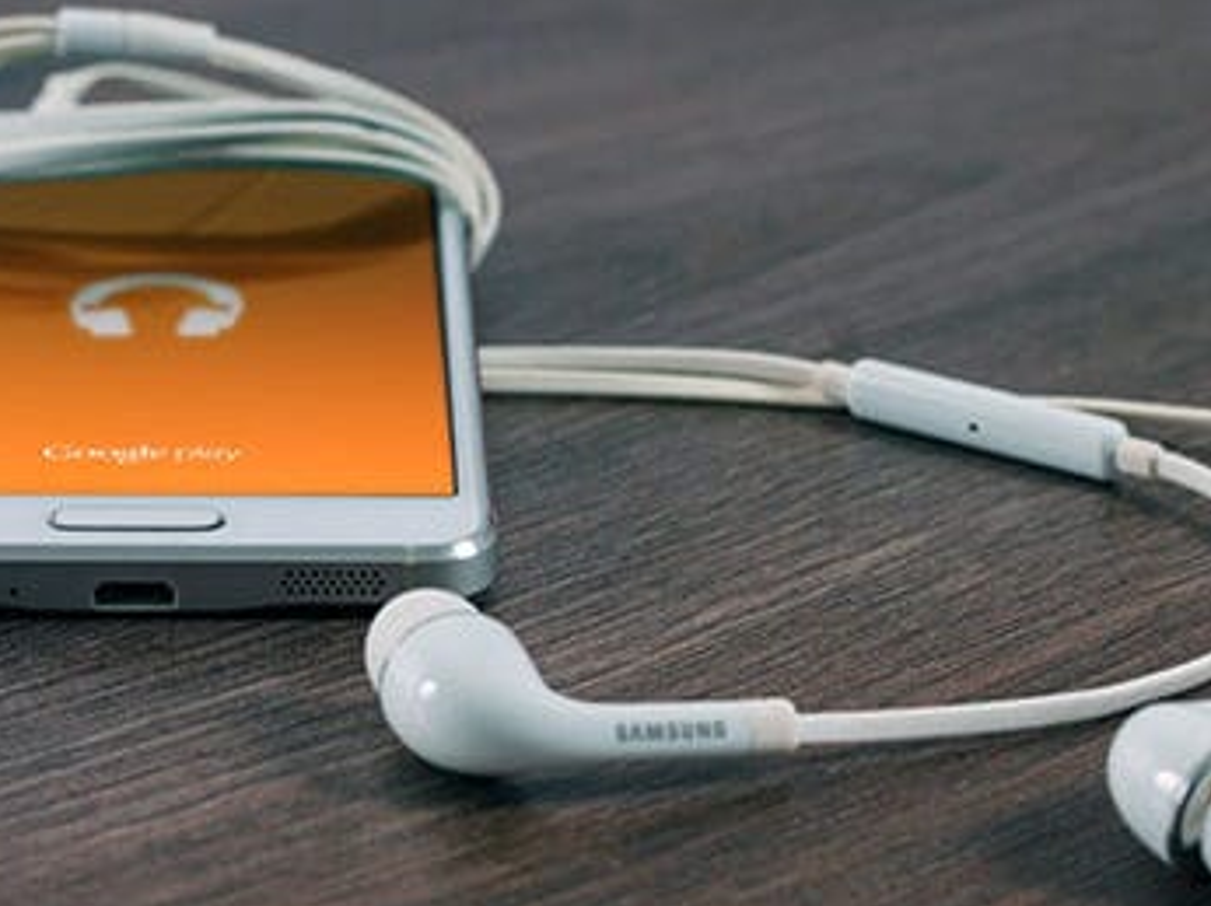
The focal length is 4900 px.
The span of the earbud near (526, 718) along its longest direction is 4 cm.
